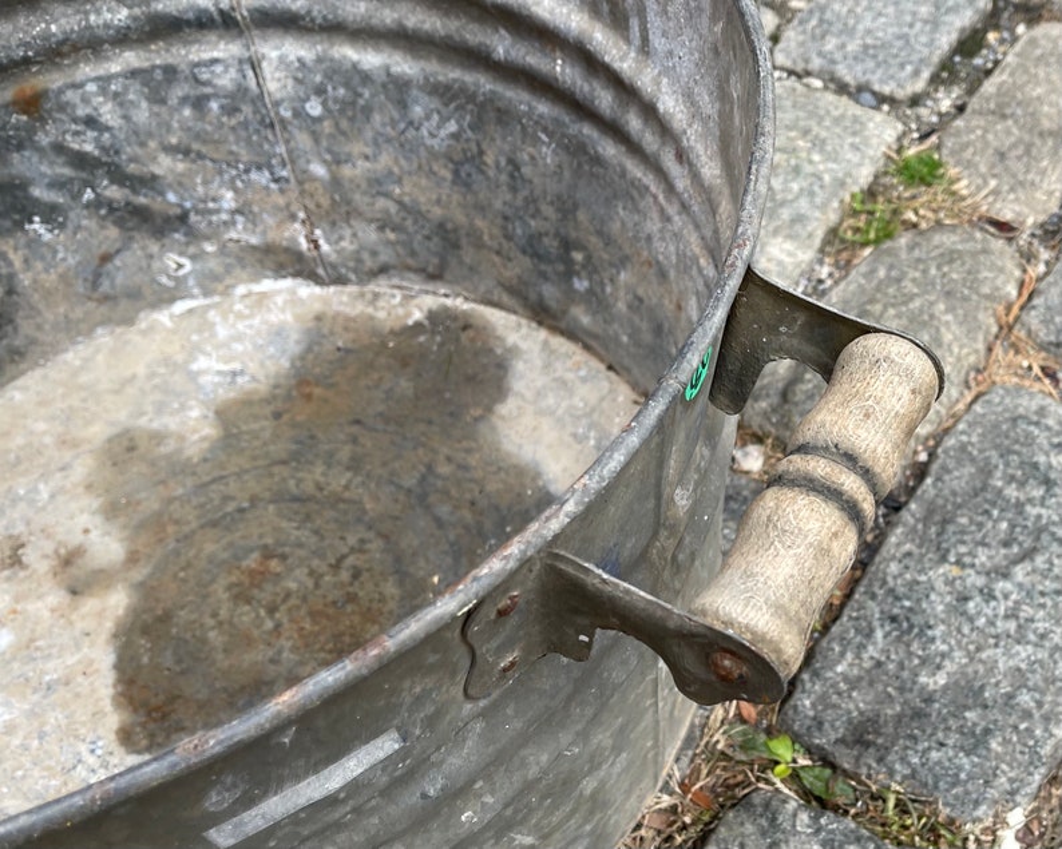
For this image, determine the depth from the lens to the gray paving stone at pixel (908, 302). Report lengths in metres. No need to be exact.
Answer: The depth is 0.75 m.
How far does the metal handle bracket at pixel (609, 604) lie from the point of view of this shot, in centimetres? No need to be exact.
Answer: 47 cm from the camera.
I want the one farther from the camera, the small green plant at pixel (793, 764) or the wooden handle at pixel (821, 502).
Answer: The small green plant is further.
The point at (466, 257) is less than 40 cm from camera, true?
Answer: No
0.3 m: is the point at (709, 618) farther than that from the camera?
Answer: Yes
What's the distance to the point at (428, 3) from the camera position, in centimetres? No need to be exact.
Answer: Approximately 70 cm.
